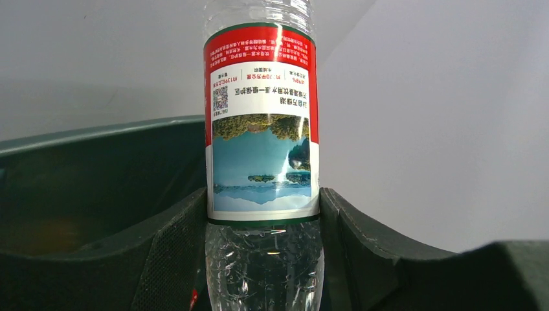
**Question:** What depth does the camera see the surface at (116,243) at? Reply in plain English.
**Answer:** Its depth is about 7.7 centimeters.

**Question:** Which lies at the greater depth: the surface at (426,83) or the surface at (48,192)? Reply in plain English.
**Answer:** The surface at (426,83), I'd say.

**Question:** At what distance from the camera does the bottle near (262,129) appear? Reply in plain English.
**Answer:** About 12.2 centimeters.

